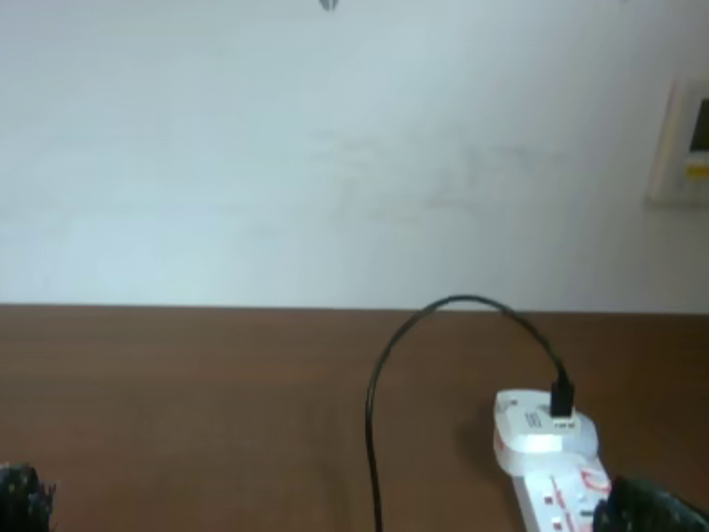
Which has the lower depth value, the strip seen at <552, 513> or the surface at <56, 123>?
The strip seen at <552, 513>.
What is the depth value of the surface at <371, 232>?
665 mm.
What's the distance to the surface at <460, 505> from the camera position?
433 mm.
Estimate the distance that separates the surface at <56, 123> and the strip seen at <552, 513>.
591 mm.
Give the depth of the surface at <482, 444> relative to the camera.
493 mm.
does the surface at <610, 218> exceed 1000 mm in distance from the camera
No.
